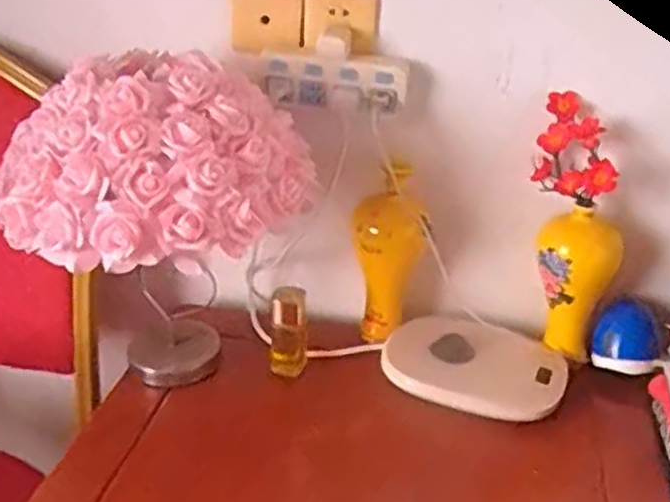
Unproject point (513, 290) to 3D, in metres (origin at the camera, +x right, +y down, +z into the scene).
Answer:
(0.244, 0.054, 1.044)

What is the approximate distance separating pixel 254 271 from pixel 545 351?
1.349ft

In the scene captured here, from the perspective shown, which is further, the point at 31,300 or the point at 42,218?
the point at 31,300

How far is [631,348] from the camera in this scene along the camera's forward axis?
3.178 feet

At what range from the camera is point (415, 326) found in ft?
3.262

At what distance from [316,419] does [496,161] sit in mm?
396

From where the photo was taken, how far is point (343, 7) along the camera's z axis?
93.4cm

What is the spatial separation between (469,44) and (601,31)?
0.153m

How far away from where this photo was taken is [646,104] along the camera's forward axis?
0.906 metres

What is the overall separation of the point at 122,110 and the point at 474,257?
0.513 metres

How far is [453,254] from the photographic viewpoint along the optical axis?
1.039 m

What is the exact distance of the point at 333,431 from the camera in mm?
908

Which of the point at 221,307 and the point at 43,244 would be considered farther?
the point at 221,307

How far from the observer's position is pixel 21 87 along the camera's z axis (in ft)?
3.569

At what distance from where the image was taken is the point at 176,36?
1.209 metres

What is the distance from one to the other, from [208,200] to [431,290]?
429mm

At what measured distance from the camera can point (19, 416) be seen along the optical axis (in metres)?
1.190

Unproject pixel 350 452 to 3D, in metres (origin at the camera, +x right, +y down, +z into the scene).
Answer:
(0.018, 0.233, 0.888)

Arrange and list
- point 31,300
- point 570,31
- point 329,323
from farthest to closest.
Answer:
1. point 31,300
2. point 329,323
3. point 570,31

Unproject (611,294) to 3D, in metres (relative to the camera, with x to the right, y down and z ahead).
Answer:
(0.355, 0.056, 0.980)

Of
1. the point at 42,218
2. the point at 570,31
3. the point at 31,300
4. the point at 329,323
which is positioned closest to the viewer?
the point at 42,218

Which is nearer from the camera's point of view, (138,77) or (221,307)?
(138,77)

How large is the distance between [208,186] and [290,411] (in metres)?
0.325
